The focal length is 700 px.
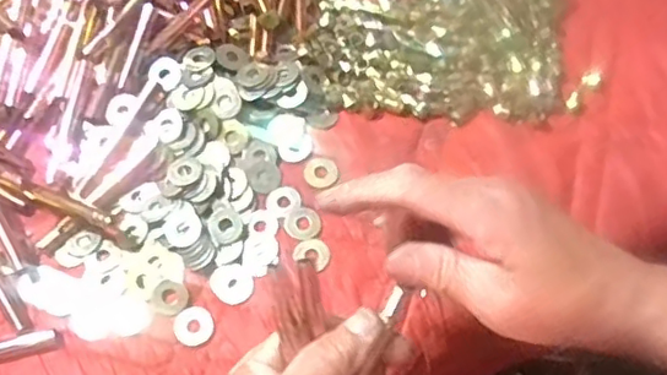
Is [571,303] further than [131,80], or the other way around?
[131,80]

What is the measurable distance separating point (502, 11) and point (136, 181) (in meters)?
0.277

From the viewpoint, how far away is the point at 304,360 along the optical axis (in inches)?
12.22

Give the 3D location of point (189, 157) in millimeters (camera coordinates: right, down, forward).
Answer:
(-92, -19, 446)

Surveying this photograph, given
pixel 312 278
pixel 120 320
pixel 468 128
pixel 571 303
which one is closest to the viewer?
pixel 571 303

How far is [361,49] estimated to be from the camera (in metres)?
0.482

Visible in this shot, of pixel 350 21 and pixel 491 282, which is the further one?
pixel 350 21

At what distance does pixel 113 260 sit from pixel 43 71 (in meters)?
0.146

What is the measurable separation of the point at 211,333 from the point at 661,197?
0.288m

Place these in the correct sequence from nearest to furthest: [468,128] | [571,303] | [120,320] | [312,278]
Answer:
[571,303] < [312,278] < [120,320] < [468,128]

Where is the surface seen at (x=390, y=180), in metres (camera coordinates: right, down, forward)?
(0.025, -0.003, 0.309)

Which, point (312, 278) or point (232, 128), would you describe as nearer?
point (312, 278)

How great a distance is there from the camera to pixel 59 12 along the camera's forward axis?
0.485 metres

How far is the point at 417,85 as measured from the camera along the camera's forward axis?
1.560 ft

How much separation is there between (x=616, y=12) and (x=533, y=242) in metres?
0.278

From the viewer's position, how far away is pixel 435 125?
0.460 m

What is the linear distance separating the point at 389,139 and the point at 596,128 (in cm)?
13.6

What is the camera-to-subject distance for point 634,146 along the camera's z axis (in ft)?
1.466

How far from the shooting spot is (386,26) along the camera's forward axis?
492 mm

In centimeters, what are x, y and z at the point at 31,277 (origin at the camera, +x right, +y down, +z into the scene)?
(-18.5, 5.5, 42.6)

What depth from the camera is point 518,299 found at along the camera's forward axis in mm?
297

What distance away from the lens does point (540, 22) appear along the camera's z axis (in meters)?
0.483

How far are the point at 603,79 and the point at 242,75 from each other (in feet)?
0.802
